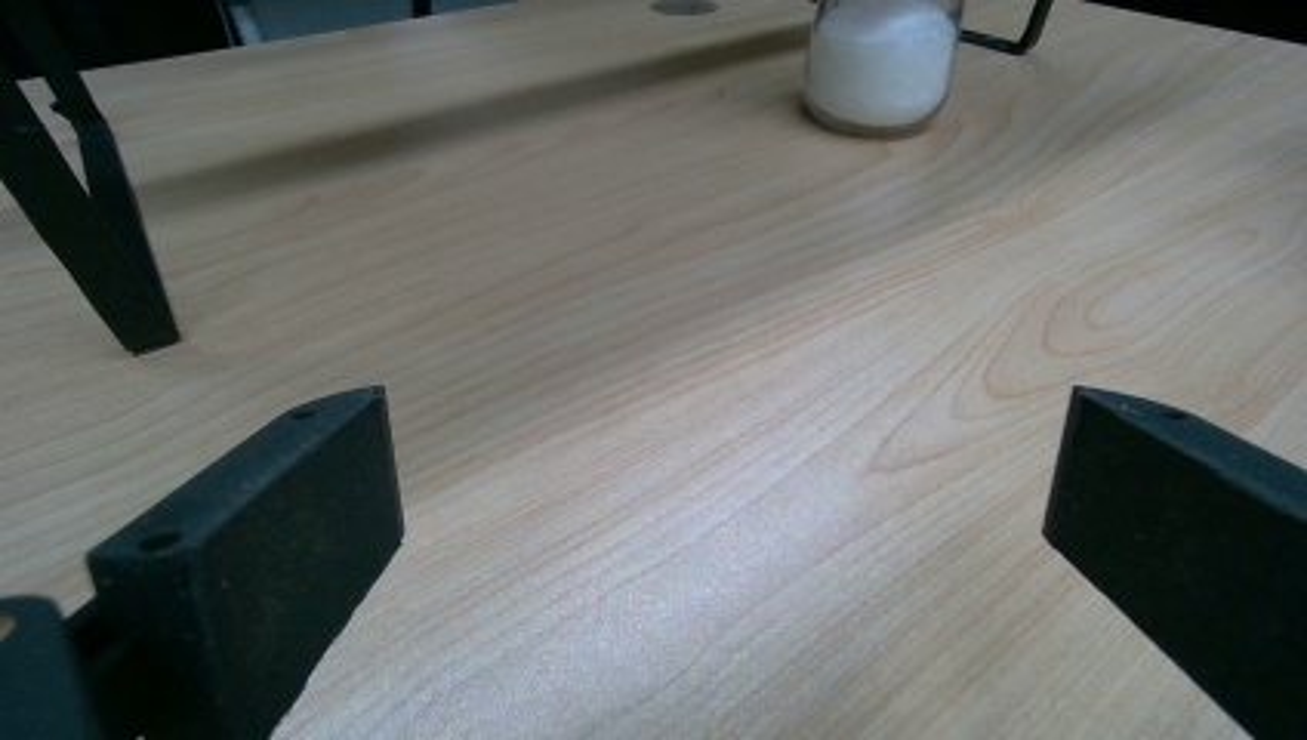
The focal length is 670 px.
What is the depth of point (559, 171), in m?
0.205
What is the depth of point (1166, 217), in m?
0.188
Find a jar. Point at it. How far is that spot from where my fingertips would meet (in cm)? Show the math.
Where the fingertips would meet: at (710, 415), depth ~ 11.4 cm
Jar: at (883, 44), depth ~ 20.5 cm
Forward = object depth - fingertip depth = 20.5 - 11.4 = 9.1 cm
Right of the fingertips ~ 6.1 cm
Down from the fingertips ~ -10.8 cm
Straight-line distance = sqrt(forward**2 + right**2 + down**2) = sqrt(9.1**2 + 6.1**2 + (-10.8)**2) = 15.4 cm
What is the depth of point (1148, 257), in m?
0.171
